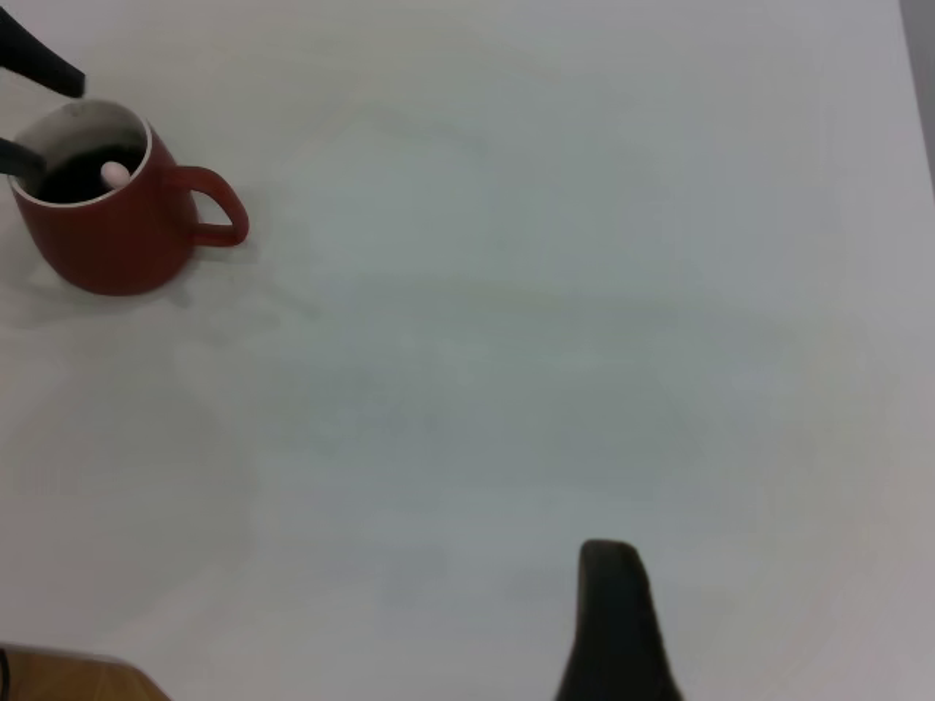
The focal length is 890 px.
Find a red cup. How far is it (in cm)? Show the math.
Location: (124, 241)
Opposite edges: (32, 237), (174, 162)
Span in the image = sqrt((174 - 32)^2 + (237 - 162)^2) = 161 px
True span ≈ 9.1 cm
Distance = focal length * true span / span in the image = 890 * 9.1 / 161 = 50.3 cm
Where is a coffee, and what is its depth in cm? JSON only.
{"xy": [76, 181], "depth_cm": 55.1}
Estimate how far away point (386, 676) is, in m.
0.454
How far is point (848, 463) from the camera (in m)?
0.517
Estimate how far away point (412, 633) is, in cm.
46.5
